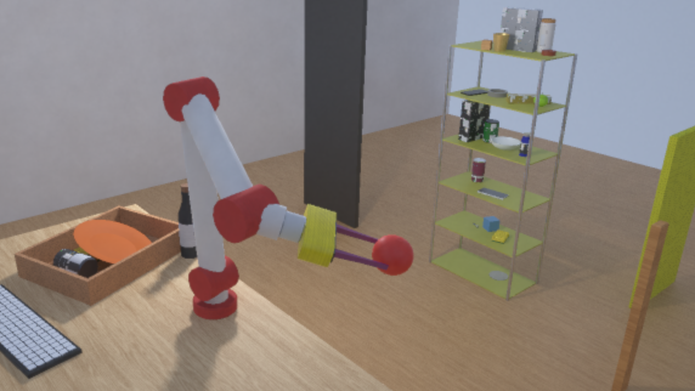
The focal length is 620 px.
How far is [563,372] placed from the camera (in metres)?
2.722

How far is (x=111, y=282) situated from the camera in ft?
5.437

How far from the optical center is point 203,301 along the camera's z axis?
1587mm

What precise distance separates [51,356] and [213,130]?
650 mm

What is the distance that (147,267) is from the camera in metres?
1.780

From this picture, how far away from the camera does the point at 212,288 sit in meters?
1.528

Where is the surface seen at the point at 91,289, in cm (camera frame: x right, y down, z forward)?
(-68.0, 25.0, 159.8)

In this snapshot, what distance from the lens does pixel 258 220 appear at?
1153 mm

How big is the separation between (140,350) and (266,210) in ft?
1.827

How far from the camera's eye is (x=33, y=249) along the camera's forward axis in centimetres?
174.4

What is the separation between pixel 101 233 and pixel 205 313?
0.535 meters

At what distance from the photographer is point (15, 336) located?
4.732ft

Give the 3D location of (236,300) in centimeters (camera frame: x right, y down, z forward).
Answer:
(-29.4, 27.6, 160.6)

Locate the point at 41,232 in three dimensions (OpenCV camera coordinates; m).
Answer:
(-1.019, 0.124, 1.994)

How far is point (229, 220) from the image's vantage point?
3.781ft
